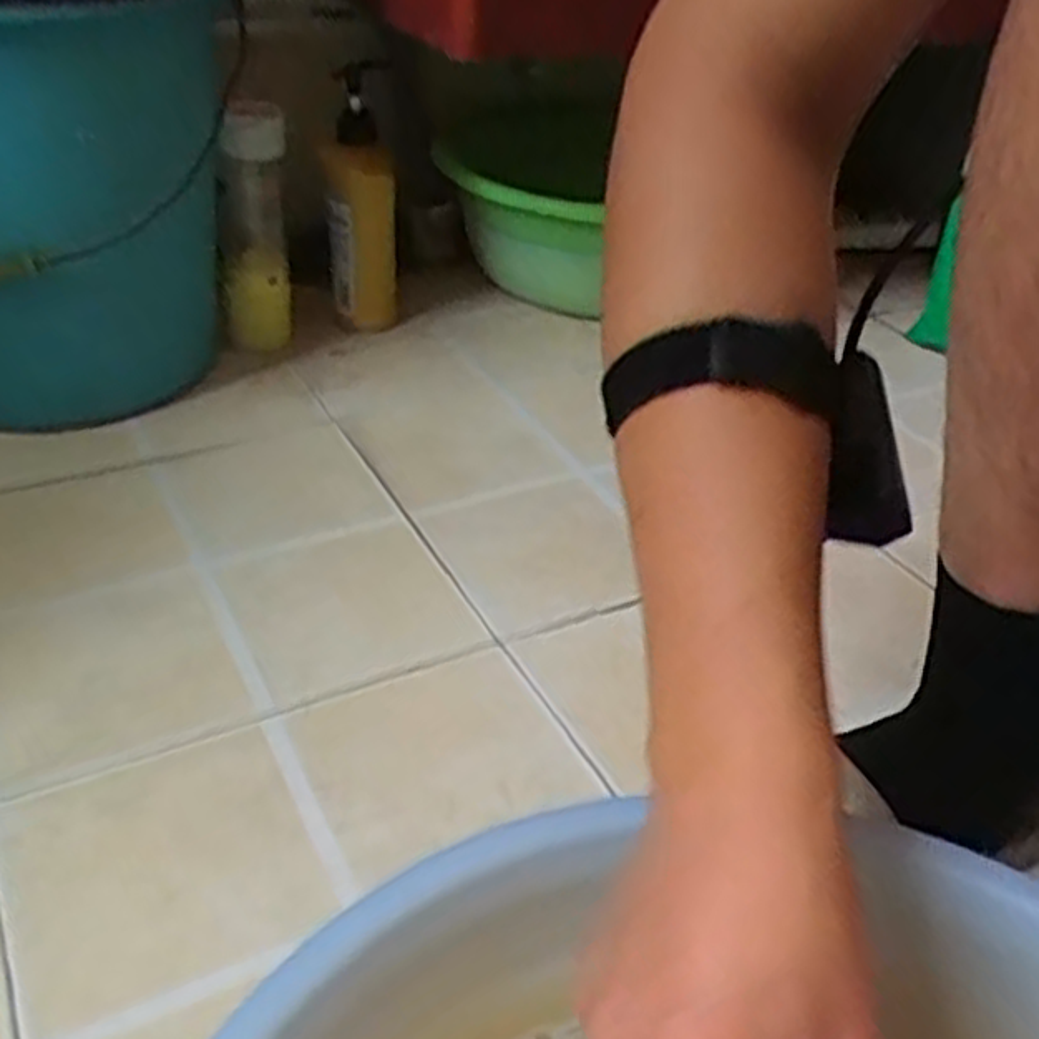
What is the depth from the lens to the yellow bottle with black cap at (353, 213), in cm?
96.0
